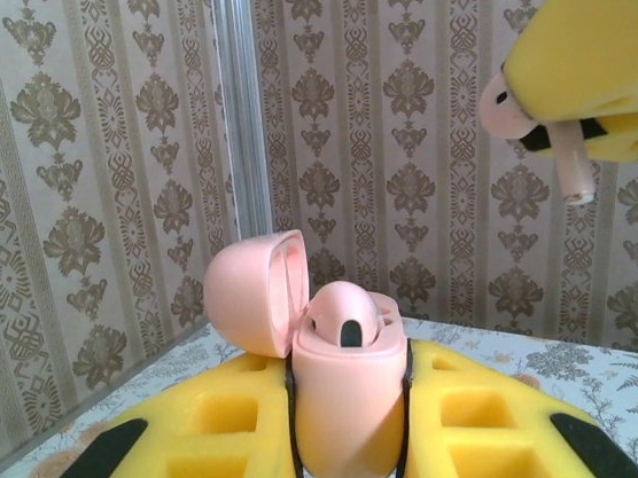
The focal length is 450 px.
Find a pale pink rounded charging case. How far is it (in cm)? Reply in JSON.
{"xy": [349, 400], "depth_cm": 6.8}
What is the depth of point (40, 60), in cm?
42.6
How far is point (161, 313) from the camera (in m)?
0.579
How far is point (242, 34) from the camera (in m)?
0.650
